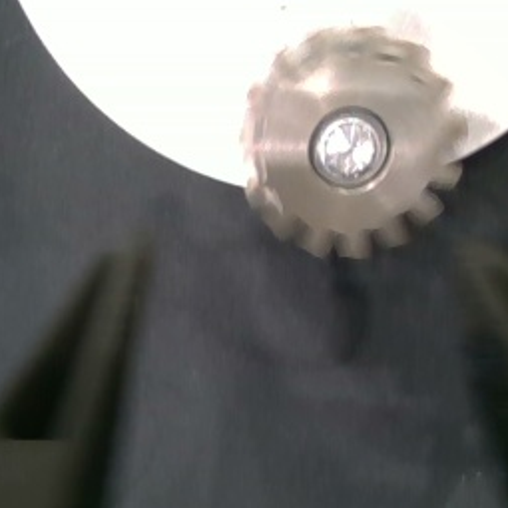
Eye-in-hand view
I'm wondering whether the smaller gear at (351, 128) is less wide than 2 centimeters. No.
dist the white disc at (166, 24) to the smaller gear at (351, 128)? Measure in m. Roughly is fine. It's about 0.05 meters.
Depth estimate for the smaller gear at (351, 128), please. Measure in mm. Roughly 115 millimeters.
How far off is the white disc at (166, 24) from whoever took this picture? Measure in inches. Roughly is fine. The depth is 5 inches.
